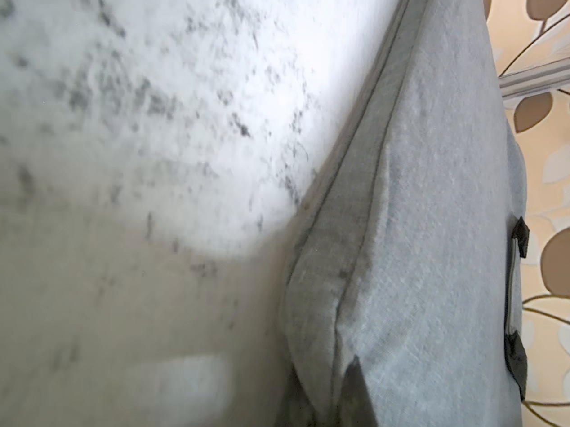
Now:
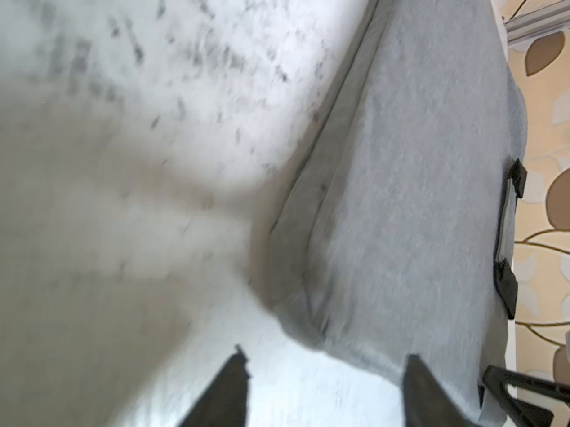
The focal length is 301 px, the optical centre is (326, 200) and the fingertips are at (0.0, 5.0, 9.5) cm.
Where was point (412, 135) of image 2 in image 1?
[434, 205]
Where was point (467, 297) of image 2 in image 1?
[490, 393]
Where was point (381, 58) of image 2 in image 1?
[401, 113]
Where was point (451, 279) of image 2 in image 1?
[473, 375]
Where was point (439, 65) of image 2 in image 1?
[459, 121]
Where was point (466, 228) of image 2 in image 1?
[488, 305]
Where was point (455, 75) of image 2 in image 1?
[472, 132]
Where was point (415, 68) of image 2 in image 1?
[437, 125]
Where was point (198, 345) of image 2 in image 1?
out of view
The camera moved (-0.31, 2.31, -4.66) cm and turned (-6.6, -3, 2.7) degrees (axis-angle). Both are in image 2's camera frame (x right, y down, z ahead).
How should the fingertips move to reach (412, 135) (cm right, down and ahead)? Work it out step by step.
Match in image 1: (434, 205)
Lens distortion: small, but non-square pixels can throw off triangulation
Depth by eye ~ 17.7 cm
Right of the camera ~ 5.1 cm
Down from the camera ~ -3.6 cm
Offset = (right, down, depth) - fingertips = (5.1, -3.6, 17.7) - (0.0, 5.0, 9.5) = (5.1, -8.6, 8.2) cm
Between the fingers? no
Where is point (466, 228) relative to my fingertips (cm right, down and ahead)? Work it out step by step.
Match in image 1: (488, 305)
Lens distortion: small, but non-square pixels can throw off triangulation
Depth by eye ~ 24.0 cm
Right of the camera = (x - centre x) * depth / focal length = (466 - 326) * 24.0 / 301 = 11.2 cm
Down from the camera = (y - centre y) * depth / focal length = (228 - 200) * 24.0 / 301 = 2.2 cm
Offset = (right, down, depth) - fingertips = (11.2, 2.2, 24.0) - (0.0, 5.0, 9.5) = (11.2, -2.8, 14.5) cm
Between the fingers? no
